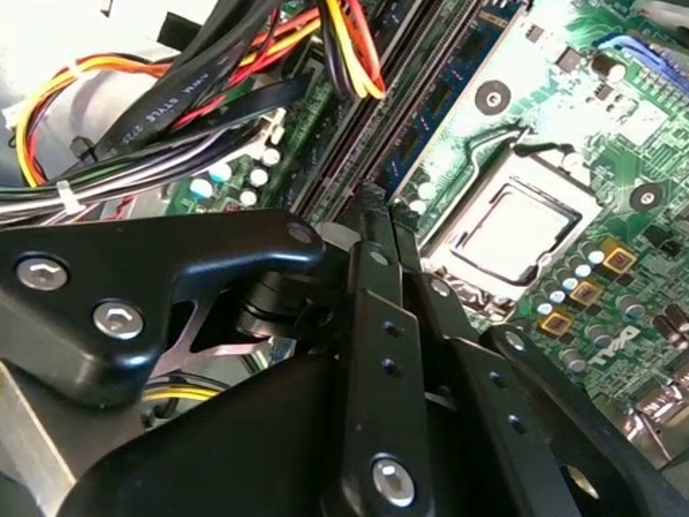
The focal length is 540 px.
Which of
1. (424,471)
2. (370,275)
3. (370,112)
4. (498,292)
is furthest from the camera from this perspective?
(498,292)

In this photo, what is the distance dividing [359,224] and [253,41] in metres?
0.051

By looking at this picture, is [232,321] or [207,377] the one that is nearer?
[232,321]

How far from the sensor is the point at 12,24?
178mm

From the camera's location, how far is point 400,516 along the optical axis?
60 mm

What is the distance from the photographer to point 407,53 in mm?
165

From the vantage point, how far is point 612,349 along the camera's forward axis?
244 millimetres

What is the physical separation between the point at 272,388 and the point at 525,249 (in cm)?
15.2

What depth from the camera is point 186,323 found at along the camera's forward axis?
9.5 centimetres

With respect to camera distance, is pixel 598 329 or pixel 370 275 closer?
pixel 370 275

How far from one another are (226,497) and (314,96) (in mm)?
135

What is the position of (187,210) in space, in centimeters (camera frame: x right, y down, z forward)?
(-5.9, -1.8, 20.0)

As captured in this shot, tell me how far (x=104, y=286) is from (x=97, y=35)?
14.1 cm

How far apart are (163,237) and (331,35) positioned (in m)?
0.054

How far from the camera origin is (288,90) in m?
0.136

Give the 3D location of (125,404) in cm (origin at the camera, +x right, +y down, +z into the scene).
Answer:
(-2.9, 2.0, 7.1)

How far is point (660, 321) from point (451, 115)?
0.139 meters

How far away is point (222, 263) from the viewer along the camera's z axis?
0.310 ft

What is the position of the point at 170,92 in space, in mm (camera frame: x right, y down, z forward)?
(-38, -36, 116)

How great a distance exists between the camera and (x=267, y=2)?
3.85 inches

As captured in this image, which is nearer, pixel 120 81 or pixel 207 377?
pixel 120 81

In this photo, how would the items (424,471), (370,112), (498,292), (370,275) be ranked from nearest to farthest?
(424,471) → (370,275) → (370,112) → (498,292)

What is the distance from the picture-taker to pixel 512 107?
0.590 feet
